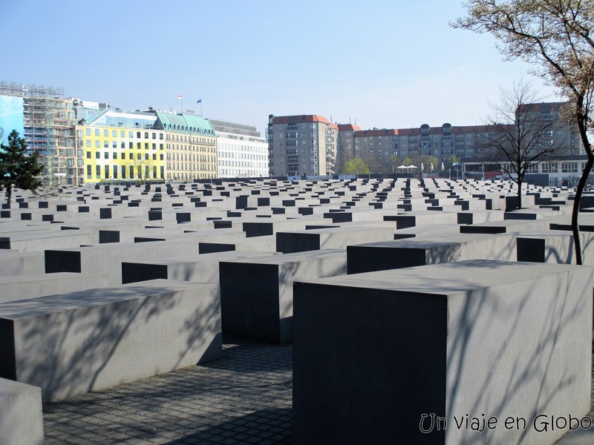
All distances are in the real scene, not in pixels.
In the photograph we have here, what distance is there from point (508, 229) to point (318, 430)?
341 inches

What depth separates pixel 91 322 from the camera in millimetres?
6363

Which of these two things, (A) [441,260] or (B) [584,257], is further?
(B) [584,257]

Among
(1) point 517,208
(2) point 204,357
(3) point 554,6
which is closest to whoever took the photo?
(2) point 204,357

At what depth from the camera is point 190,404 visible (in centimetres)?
583

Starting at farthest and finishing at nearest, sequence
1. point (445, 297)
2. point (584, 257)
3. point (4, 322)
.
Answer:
1. point (584, 257)
2. point (4, 322)
3. point (445, 297)

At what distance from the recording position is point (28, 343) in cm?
590

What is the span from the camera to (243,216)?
70.4 ft

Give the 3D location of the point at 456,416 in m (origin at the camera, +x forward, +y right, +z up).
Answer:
(4.02, 0.88, -1.08)

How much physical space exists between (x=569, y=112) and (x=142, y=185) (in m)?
66.2

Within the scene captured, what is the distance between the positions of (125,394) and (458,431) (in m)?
3.27

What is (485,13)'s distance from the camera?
9.35 m

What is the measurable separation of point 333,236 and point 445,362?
8.25 meters

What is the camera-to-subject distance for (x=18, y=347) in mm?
5828

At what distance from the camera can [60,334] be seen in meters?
6.12

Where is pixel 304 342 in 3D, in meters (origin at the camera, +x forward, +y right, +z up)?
(4.66, 0.05, -0.77)

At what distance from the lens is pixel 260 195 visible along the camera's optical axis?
39.4m

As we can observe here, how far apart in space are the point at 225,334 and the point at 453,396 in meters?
5.23

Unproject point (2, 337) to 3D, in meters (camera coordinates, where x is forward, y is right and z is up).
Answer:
(5.91, -2.40, -0.94)

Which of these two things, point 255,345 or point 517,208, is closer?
point 255,345

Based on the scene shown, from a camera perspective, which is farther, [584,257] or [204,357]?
[584,257]

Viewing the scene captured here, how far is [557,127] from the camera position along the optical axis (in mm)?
18297

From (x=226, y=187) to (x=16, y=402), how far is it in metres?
57.8
